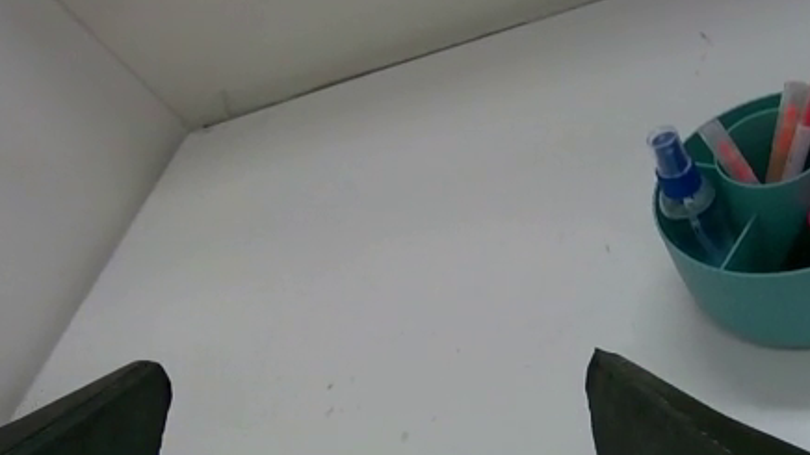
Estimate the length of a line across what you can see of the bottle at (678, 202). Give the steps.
Actual size: about 3.2 cm
Endpoints: (661, 214), (709, 182)
Size in pixels = sqrt((709 - 661)^2 + (214 - 182)^2) = 58 px
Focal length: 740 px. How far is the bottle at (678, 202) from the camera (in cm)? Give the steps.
Distance from the camera = focal length * actual size / size in pixels = 740 * 3.2 / 58 = 40.8 cm
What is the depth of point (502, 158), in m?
0.73
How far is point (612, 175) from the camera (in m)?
0.64
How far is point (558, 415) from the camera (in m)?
0.52
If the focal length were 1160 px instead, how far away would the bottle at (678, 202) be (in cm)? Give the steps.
Distance from the camera = focal length * actual size / size in pixels = 1160 * 3.2 / 58 = 64.0 cm
